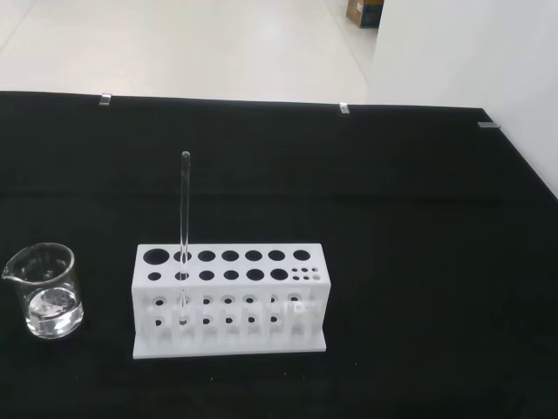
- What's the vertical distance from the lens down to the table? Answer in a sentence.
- It's 54.2 centimetres up.
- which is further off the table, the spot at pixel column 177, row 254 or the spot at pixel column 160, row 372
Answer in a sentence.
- The spot at pixel column 177, row 254 is higher.
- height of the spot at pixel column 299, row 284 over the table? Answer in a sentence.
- Its height is 8.6 centimetres.
